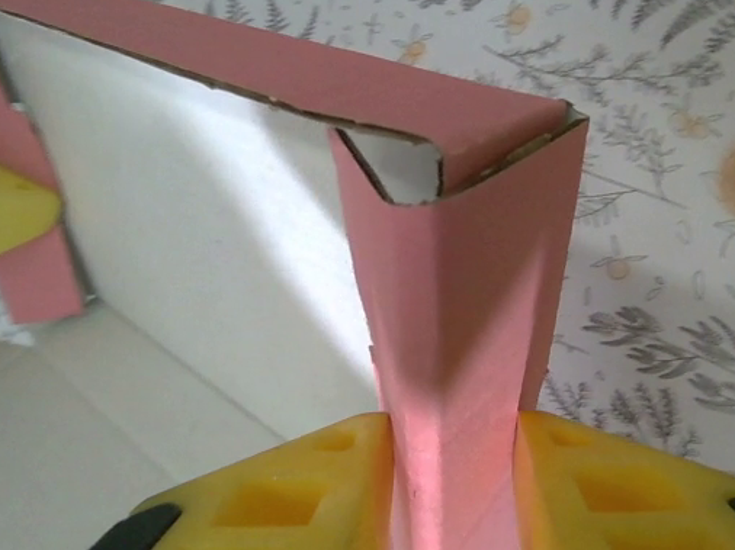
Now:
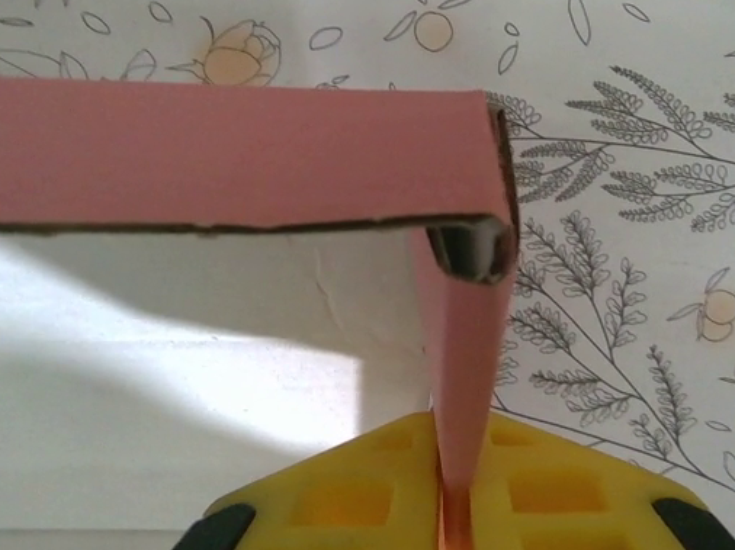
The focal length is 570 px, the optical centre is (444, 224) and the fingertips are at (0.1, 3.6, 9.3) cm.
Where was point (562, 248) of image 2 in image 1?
[655, 405]
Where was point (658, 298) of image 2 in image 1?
[707, 458]
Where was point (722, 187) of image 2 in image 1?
out of view
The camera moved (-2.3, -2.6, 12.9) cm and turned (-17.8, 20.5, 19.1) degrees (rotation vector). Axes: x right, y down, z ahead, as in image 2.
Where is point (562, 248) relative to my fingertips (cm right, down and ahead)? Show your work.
In image 1: (655, 405)
Lens distortion: small
With the camera's turn undone = (655, 405) rotated by (17.8, -20.5, -19.1) degrees = (455, 179)
Parallax in x = 455 - 562 = -107 px
Pixels from centre = 455 - 444 = 11 px
Depth = (focal length * move right - pixels from centre * move ahead) / parallax = (570 * (-2.3) - 11 * 12.9) / (-107) = (-1311 - 141.9) / (-107) = -1452.9 / (-107) = 13.6 cm
Right of the camera = (x - centre x) * depth / focal length = (562 - 444) * 13.6 / 570 = 2.8 cm
Down from the camera = (y - centre y) * depth / focal length = (248 - 224) * 13.6 / 570 = 0.6 cm
From the fingertips = (right, down, depth) - fingertips = (2.8, 0.6, 13.6) - (0.1, 3.6, 9.3) = (2.7, -3.0, 4.3) cm
Between the fingers? no
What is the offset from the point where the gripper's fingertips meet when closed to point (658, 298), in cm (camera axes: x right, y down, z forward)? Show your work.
In image 1: (707, 458)
Lens distortion: small
With the camera's turn undone = (707, 458) rotated by (17.8, -20.5, -19.1) degrees = (506, 206)
Parallax in x = 506 - 658 = -152 px
Pixels from centre = 506 - 444 = 62 px
Depth = (focal length * move right - pixels from centre * move ahead) / parallax = (570 * (-2.3) - 62 * 12.9) / (-152) = (-1311 - 799.8) / (-152) = -2110.8 / (-152) = 13.9 cm
Right of the camera = (x - centre x) * depth / focal length = (658 - 444) * 13.9 / 570 = 5.2 cm
Down from the camera = (y - centre y) * depth / focal length = (298 - 224) * 13.9 / 570 = 1.8 cm
From the fingertips = (right, down, depth) - fingertips = (5.2, 1.8, 13.9) - (0.1, 3.6, 9.3) = (5.1, -1.8, 4.6) cm
Between the fingers? no
